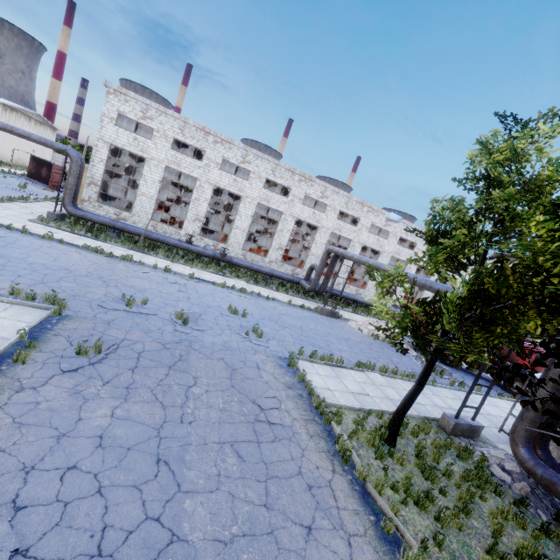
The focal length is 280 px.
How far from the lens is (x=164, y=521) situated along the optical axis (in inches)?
181

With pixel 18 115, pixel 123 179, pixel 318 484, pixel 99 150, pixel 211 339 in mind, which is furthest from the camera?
pixel 18 115

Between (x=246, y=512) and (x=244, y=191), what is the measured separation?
2629 cm

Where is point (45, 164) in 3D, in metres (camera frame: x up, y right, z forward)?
(14.67, -29.83, 35.69)

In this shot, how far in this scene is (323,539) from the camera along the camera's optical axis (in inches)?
207

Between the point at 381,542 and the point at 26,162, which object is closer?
the point at 381,542

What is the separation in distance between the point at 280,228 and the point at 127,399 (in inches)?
977

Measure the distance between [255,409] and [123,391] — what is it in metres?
3.53

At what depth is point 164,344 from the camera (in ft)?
32.2

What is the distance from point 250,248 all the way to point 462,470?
1068 inches

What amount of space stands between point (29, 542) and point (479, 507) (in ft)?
32.8

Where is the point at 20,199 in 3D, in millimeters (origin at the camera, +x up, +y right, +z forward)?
(6434, -20848, 22500)

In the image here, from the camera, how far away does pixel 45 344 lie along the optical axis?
7.66 m

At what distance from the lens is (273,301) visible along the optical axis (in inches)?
821

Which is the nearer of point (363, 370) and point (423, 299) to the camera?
point (423, 299)

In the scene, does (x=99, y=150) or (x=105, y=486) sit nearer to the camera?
(x=105, y=486)

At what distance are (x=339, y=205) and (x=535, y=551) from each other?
2855 cm

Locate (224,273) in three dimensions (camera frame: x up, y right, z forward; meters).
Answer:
(0.55, -4.66, 23.50)

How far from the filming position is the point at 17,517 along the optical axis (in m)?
4.01

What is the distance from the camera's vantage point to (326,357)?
1338 centimetres

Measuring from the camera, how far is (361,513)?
6113 mm

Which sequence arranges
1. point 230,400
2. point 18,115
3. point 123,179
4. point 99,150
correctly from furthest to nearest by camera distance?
point 18,115
point 123,179
point 99,150
point 230,400

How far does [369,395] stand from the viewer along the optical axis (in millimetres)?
11648
